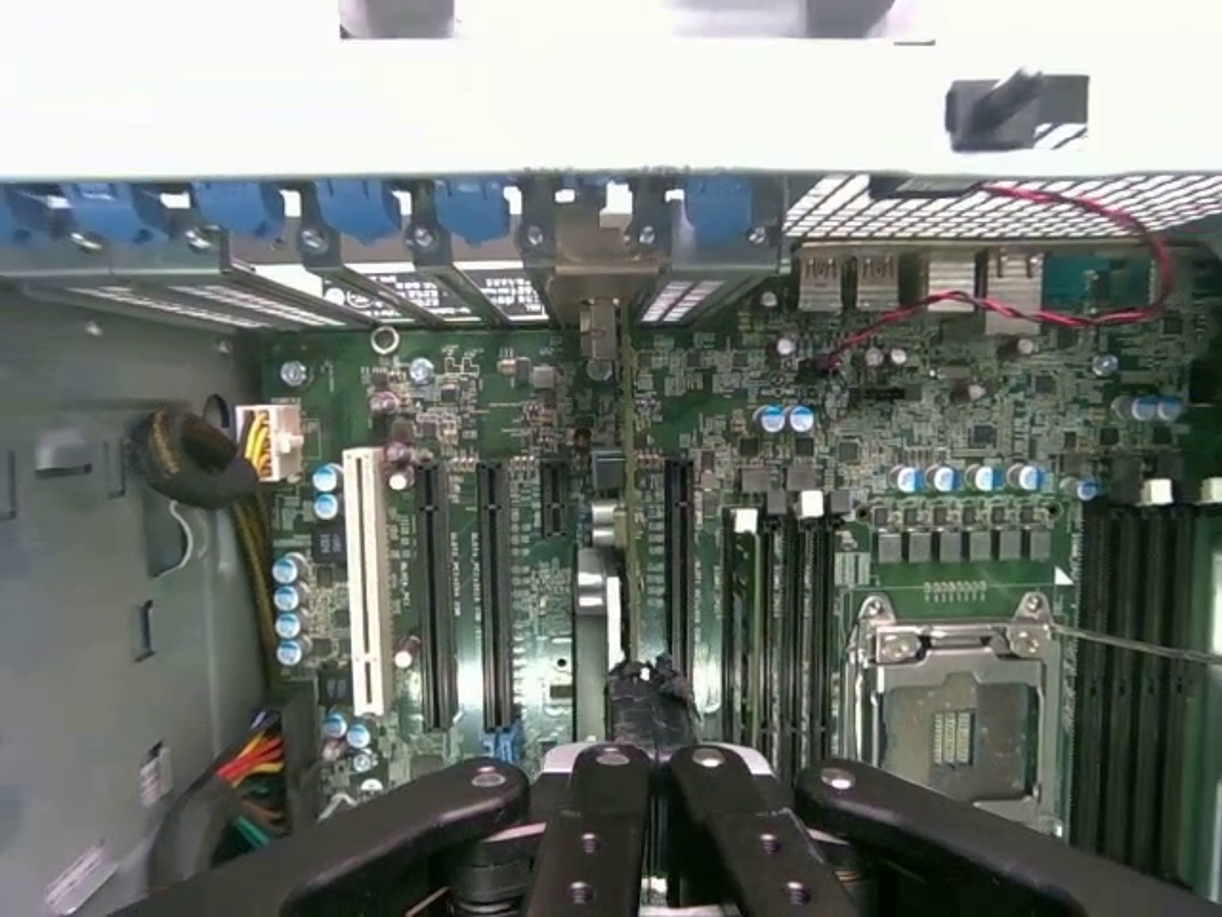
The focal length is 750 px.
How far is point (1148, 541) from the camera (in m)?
0.25
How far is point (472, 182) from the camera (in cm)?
12.3
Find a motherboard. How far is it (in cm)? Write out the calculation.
Location: (842, 539)
Endpoints: (275, 552), (1081, 543)
Span in pixels = sqrt((1081 - 275)**2 + (552 - 543)**2) = 806 px
Physical span ~ 27.3 cm
Depth = focal length * physical span / span in pixels = 750 * 27.3 / 806 = 25.4 cm
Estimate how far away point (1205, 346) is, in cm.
25.2
